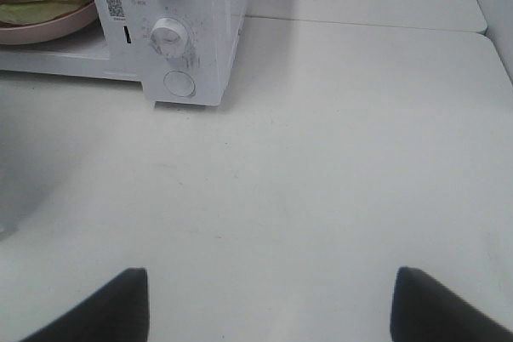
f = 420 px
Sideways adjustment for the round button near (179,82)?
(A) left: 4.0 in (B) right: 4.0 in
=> A
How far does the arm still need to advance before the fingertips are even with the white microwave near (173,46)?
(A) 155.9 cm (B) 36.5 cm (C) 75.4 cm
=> B
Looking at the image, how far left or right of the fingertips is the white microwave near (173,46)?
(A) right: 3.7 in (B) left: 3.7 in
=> B
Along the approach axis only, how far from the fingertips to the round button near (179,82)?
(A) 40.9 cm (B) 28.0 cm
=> A
